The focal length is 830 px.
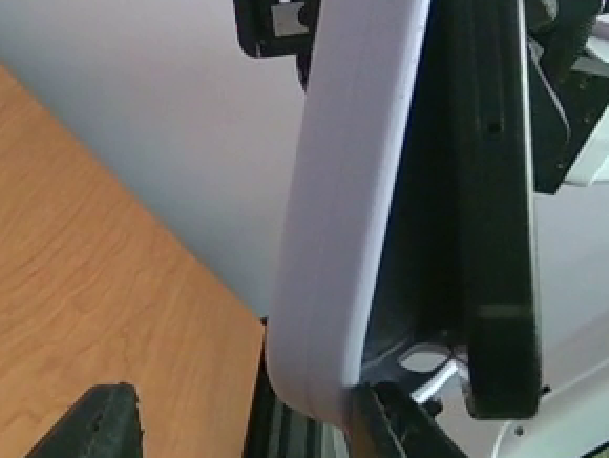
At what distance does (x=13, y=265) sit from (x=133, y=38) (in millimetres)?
289

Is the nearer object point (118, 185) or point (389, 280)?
point (389, 280)

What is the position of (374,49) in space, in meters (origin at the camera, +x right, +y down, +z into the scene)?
(0.008, -0.020, 0.090)

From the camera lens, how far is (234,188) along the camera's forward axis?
0.804 meters

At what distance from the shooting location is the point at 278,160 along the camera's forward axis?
0.793 m

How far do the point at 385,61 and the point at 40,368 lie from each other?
18.21 inches

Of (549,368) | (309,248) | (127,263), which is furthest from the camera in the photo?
(127,263)

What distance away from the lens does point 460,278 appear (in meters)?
0.105

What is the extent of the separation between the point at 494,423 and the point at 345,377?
436mm

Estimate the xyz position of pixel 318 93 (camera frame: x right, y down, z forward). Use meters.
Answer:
(0.001, -0.015, 0.092)

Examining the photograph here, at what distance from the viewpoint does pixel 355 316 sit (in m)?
0.095

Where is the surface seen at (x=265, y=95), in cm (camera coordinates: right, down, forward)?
(-3.7, -12.6, 76.8)

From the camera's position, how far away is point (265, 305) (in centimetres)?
85.3

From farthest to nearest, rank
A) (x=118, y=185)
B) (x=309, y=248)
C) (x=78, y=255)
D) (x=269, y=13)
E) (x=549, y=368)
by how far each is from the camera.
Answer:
(x=118, y=185)
(x=78, y=255)
(x=549, y=368)
(x=269, y=13)
(x=309, y=248)

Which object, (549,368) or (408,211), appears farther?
(549,368)

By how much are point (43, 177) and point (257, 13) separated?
0.466m

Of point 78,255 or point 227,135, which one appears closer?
point 78,255

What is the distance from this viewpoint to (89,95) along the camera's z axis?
76.8cm

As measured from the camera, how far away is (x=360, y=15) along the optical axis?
8.9cm

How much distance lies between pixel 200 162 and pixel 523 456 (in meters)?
0.415

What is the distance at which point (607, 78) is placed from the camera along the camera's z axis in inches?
12.75

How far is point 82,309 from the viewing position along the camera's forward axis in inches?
22.74
